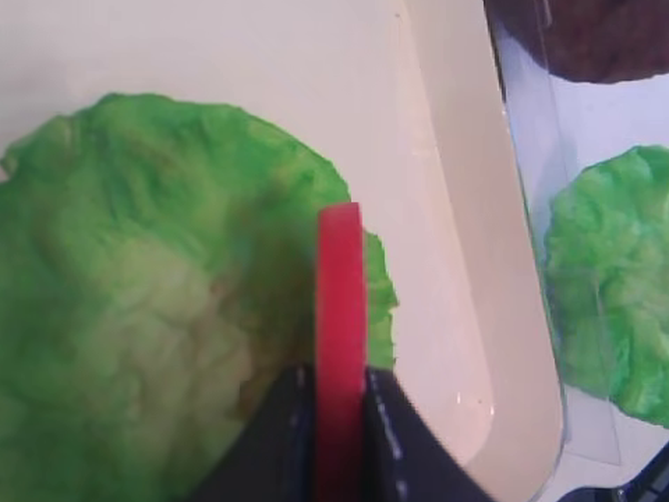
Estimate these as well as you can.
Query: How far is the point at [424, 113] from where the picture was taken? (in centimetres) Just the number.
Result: 23.0
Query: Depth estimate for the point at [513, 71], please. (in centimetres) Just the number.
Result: 25.2
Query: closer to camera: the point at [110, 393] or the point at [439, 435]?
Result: point at [110, 393]
